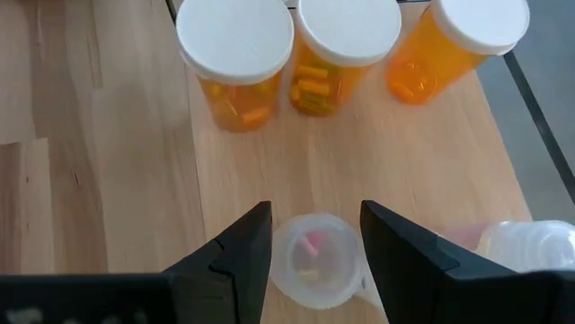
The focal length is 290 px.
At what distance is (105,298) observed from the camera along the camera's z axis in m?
0.04

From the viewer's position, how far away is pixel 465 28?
127mm

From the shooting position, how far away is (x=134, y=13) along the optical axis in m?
0.34

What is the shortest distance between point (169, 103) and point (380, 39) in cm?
26.4

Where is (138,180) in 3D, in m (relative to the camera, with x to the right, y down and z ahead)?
(-0.156, 0.018, 0.292)

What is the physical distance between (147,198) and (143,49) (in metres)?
0.17

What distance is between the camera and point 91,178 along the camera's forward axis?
286mm

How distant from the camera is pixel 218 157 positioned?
16.3 centimetres

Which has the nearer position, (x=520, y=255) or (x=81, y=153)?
(x=520, y=255)

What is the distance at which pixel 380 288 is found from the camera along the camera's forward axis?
0.09m

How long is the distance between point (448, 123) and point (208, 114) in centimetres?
15.3

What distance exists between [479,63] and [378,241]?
0.372 feet

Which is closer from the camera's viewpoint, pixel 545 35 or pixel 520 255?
pixel 520 255

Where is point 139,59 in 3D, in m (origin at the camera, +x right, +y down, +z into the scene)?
(-0.174, -0.116, 0.327)

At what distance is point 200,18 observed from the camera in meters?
0.11

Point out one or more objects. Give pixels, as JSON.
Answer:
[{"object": "clear bottle", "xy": [313, 257]}]

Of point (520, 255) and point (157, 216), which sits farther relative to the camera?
point (157, 216)

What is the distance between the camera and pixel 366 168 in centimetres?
17.3
